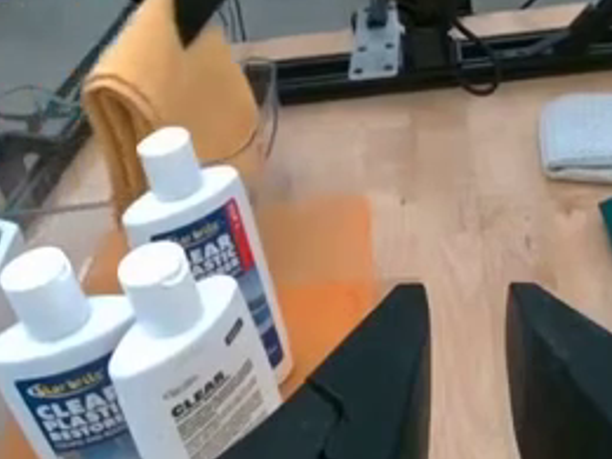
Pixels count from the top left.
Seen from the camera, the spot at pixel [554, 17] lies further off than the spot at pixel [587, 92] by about 13.8 cm.
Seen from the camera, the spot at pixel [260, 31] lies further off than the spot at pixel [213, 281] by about 252.0 cm.
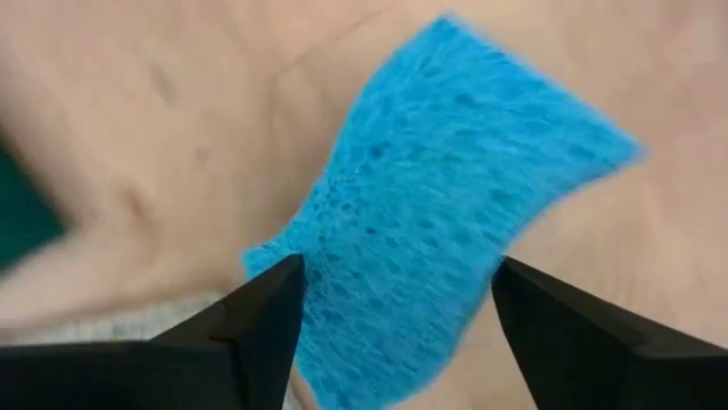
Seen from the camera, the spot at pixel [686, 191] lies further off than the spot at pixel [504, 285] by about 3.5 cm.
